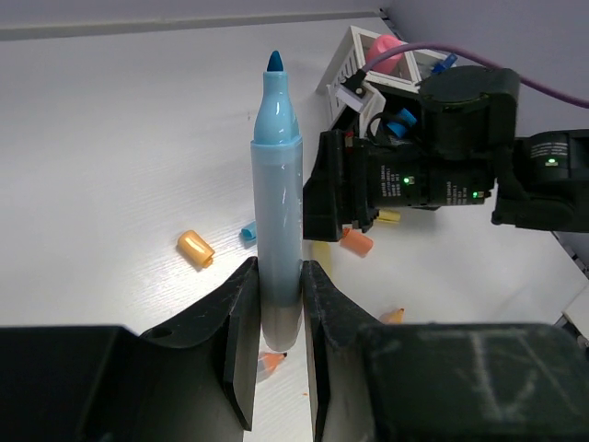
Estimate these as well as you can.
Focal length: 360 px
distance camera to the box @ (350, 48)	52.9 cm
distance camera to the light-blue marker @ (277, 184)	11.6 cm
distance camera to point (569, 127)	66.2 cm
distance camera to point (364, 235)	52.1 cm
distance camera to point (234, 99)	54.6 cm
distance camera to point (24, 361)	3.2 cm
